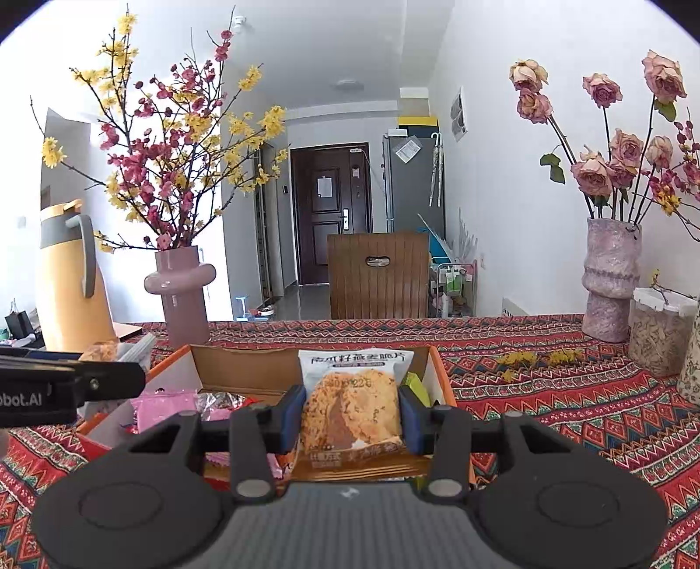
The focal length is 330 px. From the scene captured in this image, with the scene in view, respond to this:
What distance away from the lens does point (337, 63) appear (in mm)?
2609

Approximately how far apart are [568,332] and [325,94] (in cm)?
413.5

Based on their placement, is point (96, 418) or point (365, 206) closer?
point (96, 418)

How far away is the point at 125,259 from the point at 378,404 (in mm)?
3405

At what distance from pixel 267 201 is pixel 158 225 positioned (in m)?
3.57

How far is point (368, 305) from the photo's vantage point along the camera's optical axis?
1.26 metres

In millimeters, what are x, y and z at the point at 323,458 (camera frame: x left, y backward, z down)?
(10, -113, 53)

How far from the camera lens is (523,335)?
1.869ft

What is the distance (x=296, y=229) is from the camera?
4.80m

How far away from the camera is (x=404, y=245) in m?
1.20

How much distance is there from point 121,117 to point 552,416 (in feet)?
2.57

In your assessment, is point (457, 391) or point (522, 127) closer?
point (457, 391)

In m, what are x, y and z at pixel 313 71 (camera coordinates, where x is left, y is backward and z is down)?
(0.406, -2.789, -2.658)

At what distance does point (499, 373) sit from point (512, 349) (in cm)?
9.5

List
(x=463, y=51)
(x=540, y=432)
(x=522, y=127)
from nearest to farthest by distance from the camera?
(x=540, y=432) → (x=522, y=127) → (x=463, y=51)

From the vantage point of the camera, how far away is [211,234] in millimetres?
2678

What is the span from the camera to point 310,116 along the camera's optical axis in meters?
3.91

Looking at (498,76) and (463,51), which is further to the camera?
(463,51)

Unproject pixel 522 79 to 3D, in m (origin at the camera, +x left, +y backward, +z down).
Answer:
(-0.298, -0.396, -0.411)

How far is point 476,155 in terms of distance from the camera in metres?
1.73

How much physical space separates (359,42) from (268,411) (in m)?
3.22

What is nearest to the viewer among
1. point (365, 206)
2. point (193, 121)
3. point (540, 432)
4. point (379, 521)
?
point (379, 521)

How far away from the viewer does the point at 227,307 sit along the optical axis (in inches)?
112.83
